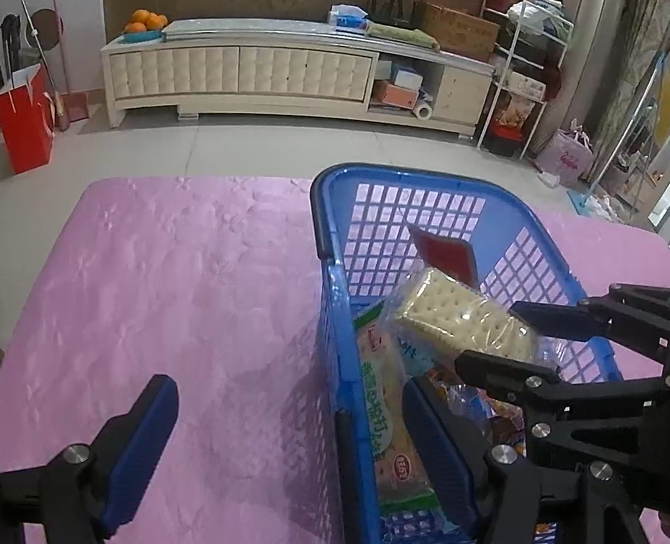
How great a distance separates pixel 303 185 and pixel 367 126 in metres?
1.266

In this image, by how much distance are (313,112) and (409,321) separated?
1455 mm

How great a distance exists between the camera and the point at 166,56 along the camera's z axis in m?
1.133

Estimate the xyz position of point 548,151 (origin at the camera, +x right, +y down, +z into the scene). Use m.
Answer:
(1.109, -0.608, 1.588)

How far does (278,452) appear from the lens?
22.5cm

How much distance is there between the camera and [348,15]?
1.233m

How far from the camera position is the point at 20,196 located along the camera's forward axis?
92.0cm

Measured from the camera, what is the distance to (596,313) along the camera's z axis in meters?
0.157

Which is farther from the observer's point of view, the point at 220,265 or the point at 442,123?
the point at 442,123

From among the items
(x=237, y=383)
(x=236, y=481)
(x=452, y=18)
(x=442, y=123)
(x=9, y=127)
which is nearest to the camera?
(x=236, y=481)

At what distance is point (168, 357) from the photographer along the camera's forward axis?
25.6 cm

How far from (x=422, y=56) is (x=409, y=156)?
43.7cm

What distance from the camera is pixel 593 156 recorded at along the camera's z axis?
1.510m

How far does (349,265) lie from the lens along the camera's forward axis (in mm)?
301

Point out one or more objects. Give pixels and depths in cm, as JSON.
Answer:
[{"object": "red paper bag", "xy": [24, 124], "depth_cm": 88.9}, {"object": "long cream cabinet", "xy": [283, 70], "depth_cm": 129.2}, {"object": "pink tablecloth", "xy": [174, 298], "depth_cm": 29.5}, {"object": "green-and-white pack", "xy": [385, 419], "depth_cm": 19.7}, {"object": "blue plastic basket", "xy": [403, 190], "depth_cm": 26.3}]

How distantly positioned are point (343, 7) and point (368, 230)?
55.92 inches

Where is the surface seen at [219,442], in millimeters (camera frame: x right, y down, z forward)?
(-75, 115, 221)

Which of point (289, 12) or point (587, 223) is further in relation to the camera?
point (289, 12)
